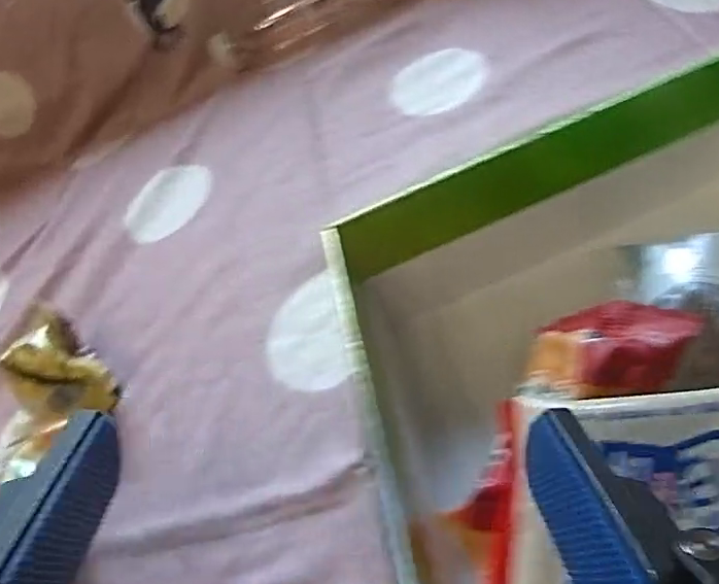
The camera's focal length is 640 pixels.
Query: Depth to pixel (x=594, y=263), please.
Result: around 27.7 cm
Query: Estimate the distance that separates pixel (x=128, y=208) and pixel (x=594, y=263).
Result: around 33.5 cm
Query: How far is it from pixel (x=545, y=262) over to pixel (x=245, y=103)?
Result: around 30.1 cm
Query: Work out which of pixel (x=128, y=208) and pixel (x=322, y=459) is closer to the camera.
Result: pixel (x=322, y=459)
